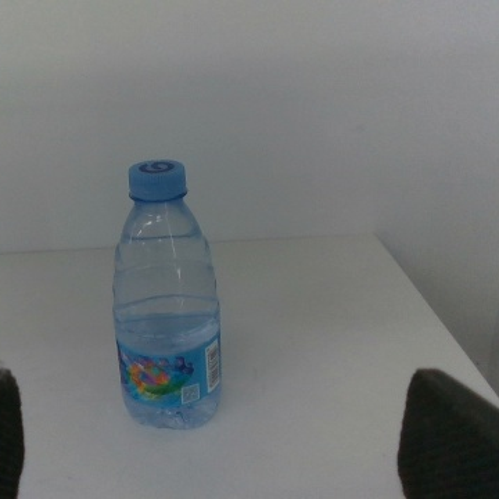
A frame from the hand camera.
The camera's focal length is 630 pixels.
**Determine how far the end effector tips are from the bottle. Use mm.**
240 millimetres

